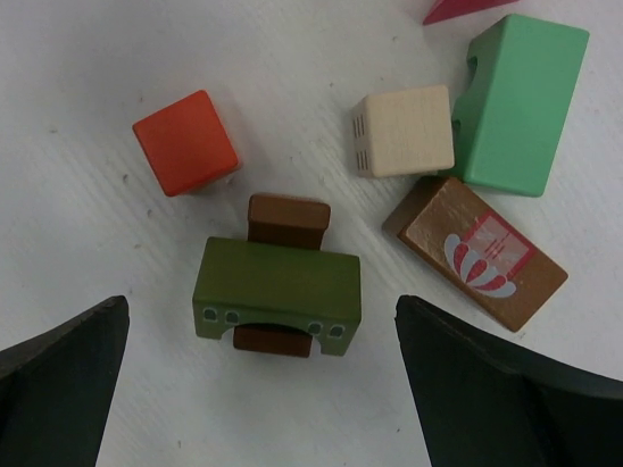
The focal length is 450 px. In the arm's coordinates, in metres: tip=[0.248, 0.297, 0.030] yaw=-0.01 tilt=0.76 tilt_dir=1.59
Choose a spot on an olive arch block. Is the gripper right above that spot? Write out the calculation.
Olive arch block: at (277, 289)
Where the gripper would land: (265, 289)
Offset right in the image ≈ 0.005 m
Offset up in the image ≈ 0.000 m
Image right, in the arm's axes = (cos(yaw), sin(yaw)) = (cos(-0.01), sin(-0.01)) = (1.000, -0.010)
Image up, in the arm's axes = (-sin(yaw), cos(yaw)) = (0.010, 1.000)
Move = offset right × image right + offset up × image up = 0.005 × (1.000, -0.010) + 0.000 × (0.010, 1.000) = (0.005, 0.000) m
Target = tip + move = (0.248, 0.297) + (0.005, 0.000) = (0.253, 0.297) m
Distance to move = √(0.005² + 0.000²) = 0.005 m
Lined up (within 0.02 m)? 0.005 < 0.02, so yes
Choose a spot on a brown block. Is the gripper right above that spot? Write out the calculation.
Brown block: at (288, 217)
Where the gripper would land: (265, 289)
Offset right in the image ≈ 0.008 m
Offset up in the image ≈ 0.025 m
Image right, in the arm's axes = (cos(yaw), sin(yaw)) = (cos(-0.01), sin(-0.01)) = (1.000, -0.010)
Image up, in the arm's axes = (-sin(yaw), cos(yaw)) = (0.010, 1.000)
Move = offset right × image right + offset up × image up = 0.008 × (1.000, -0.010) + 0.025 × (0.010, 1.000) = (0.008, 0.025) m
Target = tip + move = (0.248, 0.297) + (0.008, 0.025) = (0.256, 0.322) m
Distance to move = √(0.008² + 0.025²) = 0.026 m
Lined up (within 0.02 m)? 0.026 ≥ 0.02, so no
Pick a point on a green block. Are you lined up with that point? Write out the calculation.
Green block: at (520, 102)
Where the gripper would land: (265, 289)
Offset right in the image ≈ 0.087 m
Offset up in the image ≈ 0.065 m
Image right, in the arm's axes = (cos(yaw), sin(yaw)) = (cos(-0.01), sin(-0.01)) = (1.000, -0.010)
Image up, in the arm's axes = (-sin(yaw), cos(yaw)) = (0.010, 1.000)
Move = offset right × image right + offset up × image up = 0.087 × (1.000, -0.010) + 0.065 × (0.010, 1.000) = (0.088, 0.064) m
Target = tip + move = (0.248, 0.297) + (0.088, 0.064) = (0.336, 0.361) m
Distance to move = √(0.088² + 0.064²) = 0.109 m
Lined up (within 0.02 m)? 0.109 ≥ 0.02, so no
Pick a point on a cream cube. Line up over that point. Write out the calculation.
Cream cube: at (404, 131)
Where the gripper would land: (265, 289)
Offset right in the image ≈ 0.048 m
Offset up in the image ≈ 0.055 m
Image right, in the arm's axes = (cos(yaw), sin(yaw)) = (cos(-0.01), sin(-0.01)) = (1.000, -0.010)
Image up, in the arm's axes = (-sin(yaw), cos(yaw)) = (0.010, 1.000)
Move = offset right × image right + offset up × image up = 0.048 × (1.000, -0.010) + 0.055 × (0.010, 1.000) = (0.049, 0.055) m
Target = tip + move = (0.248, 0.297) + (0.049, 0.055) = (0.297, 0.352) m
Distance to move = √(0.049² + 0.055²) = 0.074 m
Already lined up (within 0.02 m)? 0.074 ≥ 0.02, so no
